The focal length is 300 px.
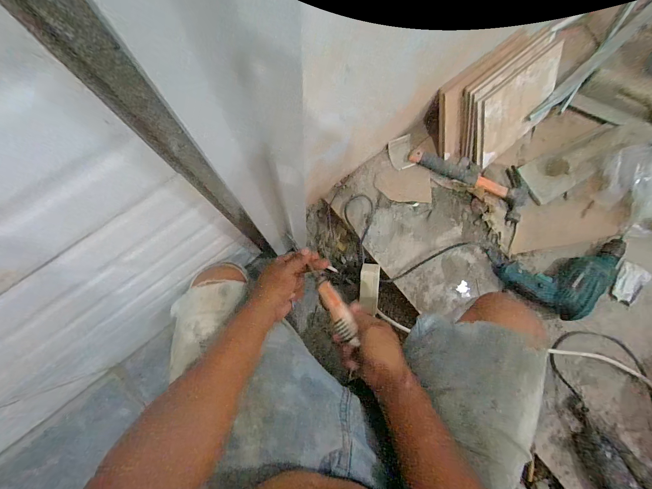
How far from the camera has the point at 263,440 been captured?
360mm

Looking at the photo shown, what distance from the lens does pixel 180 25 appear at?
11.9 centimetres

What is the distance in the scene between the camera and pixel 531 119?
72.1 centimetres

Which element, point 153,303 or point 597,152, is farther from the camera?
point 597,152

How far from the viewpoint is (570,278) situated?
66.5 centimetres

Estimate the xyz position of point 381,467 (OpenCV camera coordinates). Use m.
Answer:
(0.065, 0.262, 0.349)

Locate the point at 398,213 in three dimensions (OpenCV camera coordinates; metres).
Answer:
(0.172, -0.073, 0.708)

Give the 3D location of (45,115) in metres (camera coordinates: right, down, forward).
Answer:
(-0.132, -0.061, 0.140)

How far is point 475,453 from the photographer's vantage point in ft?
1.120

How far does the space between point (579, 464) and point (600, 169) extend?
0.654 meters

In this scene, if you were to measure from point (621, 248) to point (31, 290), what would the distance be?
1033 mm

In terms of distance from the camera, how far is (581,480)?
62.5 centimetres

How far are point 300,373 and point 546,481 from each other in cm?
65.7

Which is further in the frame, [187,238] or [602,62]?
[602,62]

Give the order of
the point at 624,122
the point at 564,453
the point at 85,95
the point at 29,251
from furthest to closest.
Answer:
the point at 624,122 > the point at 564,453 > the point at 29,251 > the point at 85,95

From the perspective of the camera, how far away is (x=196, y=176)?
267mm

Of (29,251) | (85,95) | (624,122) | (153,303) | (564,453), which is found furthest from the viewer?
(624,122)

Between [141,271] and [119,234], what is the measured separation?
0.104 meters

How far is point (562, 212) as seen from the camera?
73.0cm

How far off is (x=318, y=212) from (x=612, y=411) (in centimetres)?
80.1

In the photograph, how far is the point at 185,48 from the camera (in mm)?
126

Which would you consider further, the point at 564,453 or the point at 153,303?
the point at 564,453

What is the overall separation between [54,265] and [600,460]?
96.5cm
